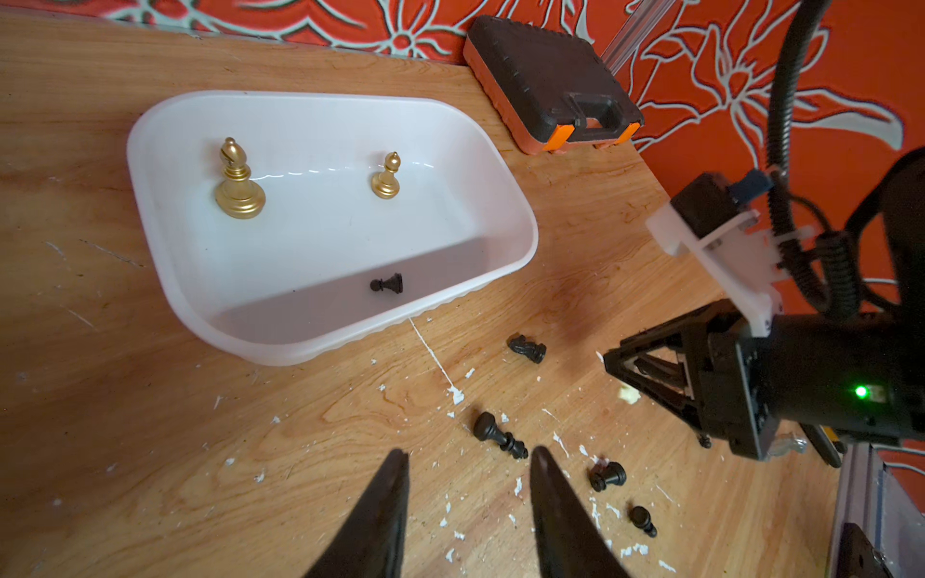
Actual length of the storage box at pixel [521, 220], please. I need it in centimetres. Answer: 25 cm
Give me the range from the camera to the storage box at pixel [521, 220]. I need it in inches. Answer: 11 in
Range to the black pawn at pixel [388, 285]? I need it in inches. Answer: 10 in
